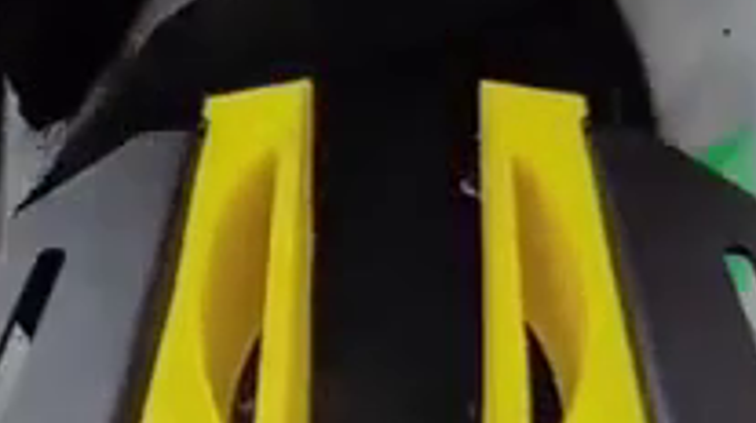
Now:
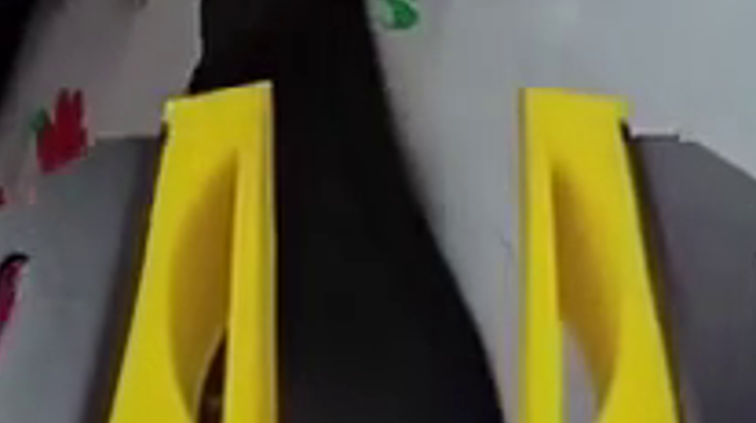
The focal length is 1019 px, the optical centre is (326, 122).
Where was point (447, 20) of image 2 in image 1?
out of view
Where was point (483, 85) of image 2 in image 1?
out of view
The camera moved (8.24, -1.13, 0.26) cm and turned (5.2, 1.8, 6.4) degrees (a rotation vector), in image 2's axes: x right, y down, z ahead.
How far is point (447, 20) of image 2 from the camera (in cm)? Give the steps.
In image 1: out of view, so can't triangulate
Estimated depth ≈ 27.7 cm
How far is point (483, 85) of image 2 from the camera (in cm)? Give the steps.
In image 1: out of view, so can't triangulate
Estimated depth ≈ 26.2 cm
